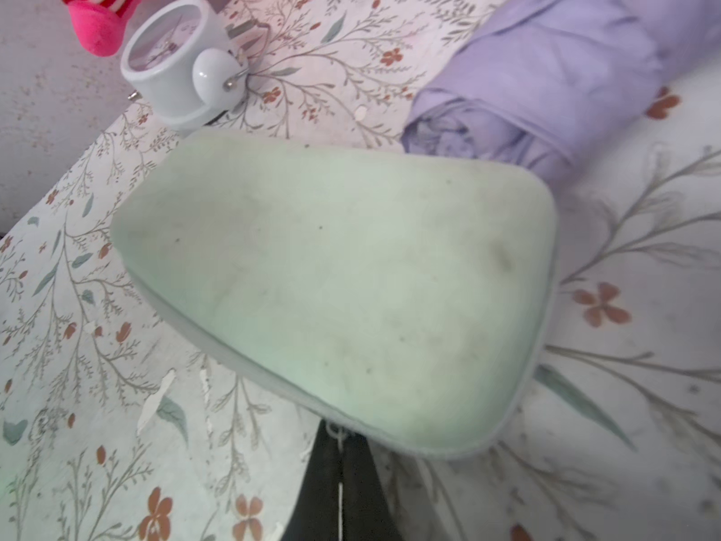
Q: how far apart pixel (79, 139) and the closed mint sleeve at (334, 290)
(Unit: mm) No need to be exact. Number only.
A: 485
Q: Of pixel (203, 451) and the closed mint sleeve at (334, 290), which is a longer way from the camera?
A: pixel (203, 451)
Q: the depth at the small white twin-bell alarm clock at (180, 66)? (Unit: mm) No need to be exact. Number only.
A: 196
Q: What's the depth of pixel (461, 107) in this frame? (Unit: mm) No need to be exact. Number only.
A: 101
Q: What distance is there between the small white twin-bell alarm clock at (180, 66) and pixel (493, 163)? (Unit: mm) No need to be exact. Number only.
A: 217
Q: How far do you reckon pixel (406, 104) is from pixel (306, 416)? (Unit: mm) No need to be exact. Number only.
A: 153
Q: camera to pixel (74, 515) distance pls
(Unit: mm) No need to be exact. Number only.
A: 137
